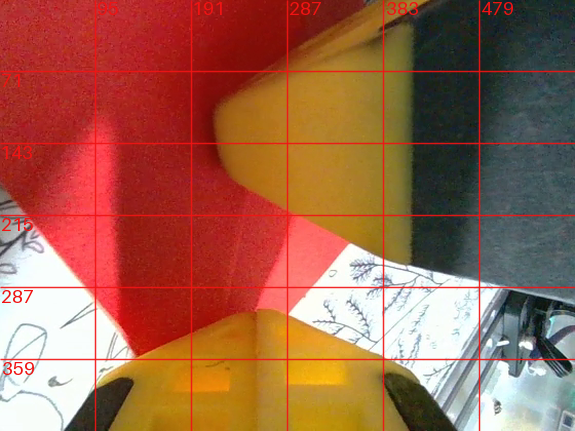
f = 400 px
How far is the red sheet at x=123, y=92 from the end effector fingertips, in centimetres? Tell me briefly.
Looks like 6.1 cm.
